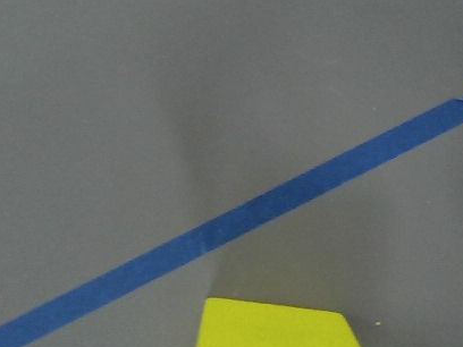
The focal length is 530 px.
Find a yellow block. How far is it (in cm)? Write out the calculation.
Location: (251, 340)
Opposite edges: (198, 339), (355, 339)
Size in the image = 355 − 198 = 157 px
Actual size ≈ 5.2 cm
Distance from the camera = focal length × actual size / size in the image = 530 × 5.2 / 157 = 17.6 cm
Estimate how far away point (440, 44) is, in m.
0.199
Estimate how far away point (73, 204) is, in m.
0.190
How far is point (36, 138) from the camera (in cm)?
19.0
